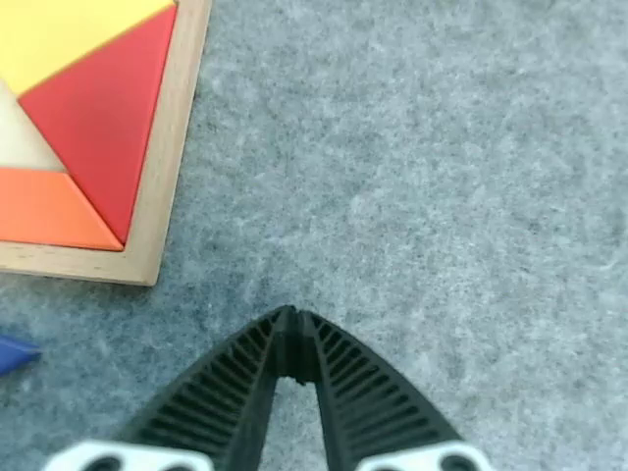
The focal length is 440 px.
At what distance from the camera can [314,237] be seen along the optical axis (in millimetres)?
156

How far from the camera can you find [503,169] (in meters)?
0.166

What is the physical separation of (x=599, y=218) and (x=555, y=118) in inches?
1.66

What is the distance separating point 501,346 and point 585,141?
0.283 feet

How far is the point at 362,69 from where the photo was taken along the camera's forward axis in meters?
0.177

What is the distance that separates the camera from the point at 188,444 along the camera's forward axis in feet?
0.256

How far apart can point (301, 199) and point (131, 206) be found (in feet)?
0.188

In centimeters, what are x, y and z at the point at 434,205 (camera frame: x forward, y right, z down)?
(16.1, 3.9, -1.1)

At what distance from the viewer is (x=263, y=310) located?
0.487ft

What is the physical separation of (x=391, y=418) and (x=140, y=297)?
99 millimetres

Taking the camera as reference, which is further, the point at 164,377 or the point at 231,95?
the point at 231,95

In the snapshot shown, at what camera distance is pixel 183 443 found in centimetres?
7.8

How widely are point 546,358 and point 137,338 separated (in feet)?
0.442

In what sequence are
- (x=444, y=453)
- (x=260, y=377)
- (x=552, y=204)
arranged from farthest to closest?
(x=552, y=204) > (x=260, y=377) > (x=444, y=453)

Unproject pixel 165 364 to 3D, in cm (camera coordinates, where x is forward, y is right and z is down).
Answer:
(14.3, -5.2, 4.2)

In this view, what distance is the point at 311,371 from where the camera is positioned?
0.369ft

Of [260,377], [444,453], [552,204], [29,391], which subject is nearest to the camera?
[444,453]

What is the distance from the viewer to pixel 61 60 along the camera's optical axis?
6.38 inches

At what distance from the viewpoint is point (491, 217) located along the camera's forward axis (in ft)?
0.524

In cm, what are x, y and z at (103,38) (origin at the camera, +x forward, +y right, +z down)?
(16.5, -8.3, -7.3)

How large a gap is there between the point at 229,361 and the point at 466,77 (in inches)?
5.61

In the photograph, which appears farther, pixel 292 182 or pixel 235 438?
pixel 292 182

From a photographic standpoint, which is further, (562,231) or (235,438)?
(562,231)
